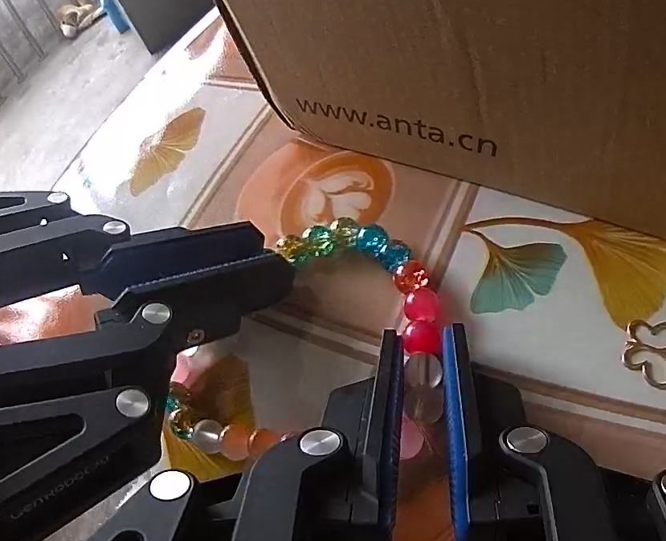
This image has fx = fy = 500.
How far back from the lens is the spot at (296, 284), in meters? Round it. Digits only.
0.16
Which one is less deep in the scene, the spot at (609, 400) or the spot at (634, 38)?
spot at (634, 38)
What depth does the camera see the spot at (362, 72) at, in meters? Round it. Digits only.
0.13
